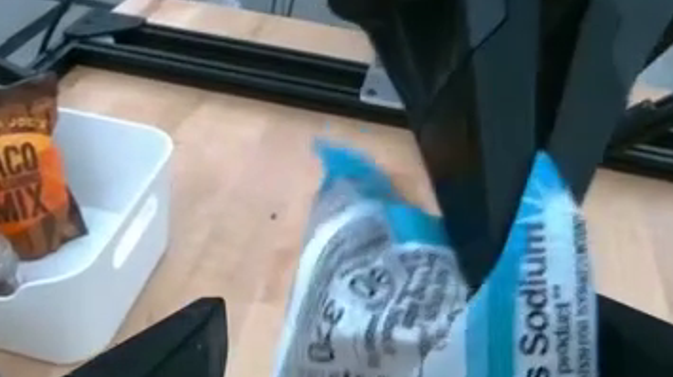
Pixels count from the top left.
**Question:** how far is the taco-mix pouch at 8,171 in front of gripper along the direction its pointing
**Answer:** 9.6 inches

**Question:** Does the end effector need a leftward or rightward shift to align with the taco-mix pouch at 8,171?
**Answer:** left

